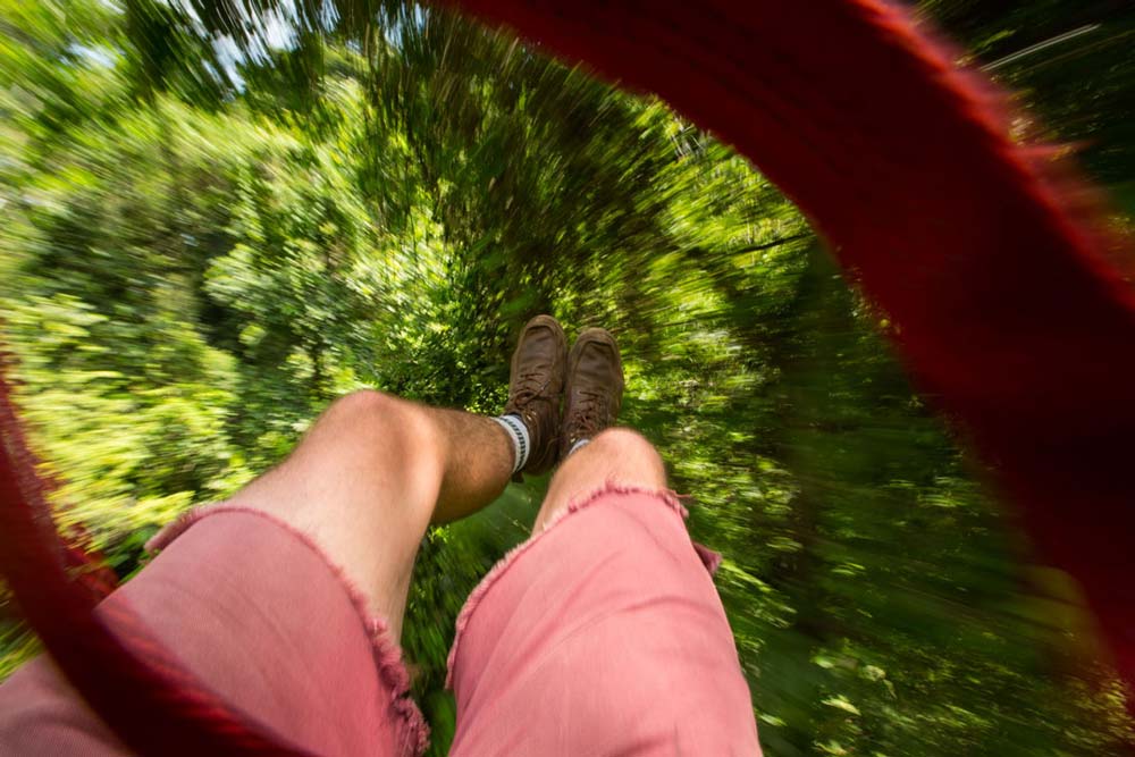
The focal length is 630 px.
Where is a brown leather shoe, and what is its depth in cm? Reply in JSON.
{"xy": [539, 388], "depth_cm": 104.6}
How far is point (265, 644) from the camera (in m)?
0.445
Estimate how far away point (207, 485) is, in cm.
101.0
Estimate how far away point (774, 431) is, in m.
0.780
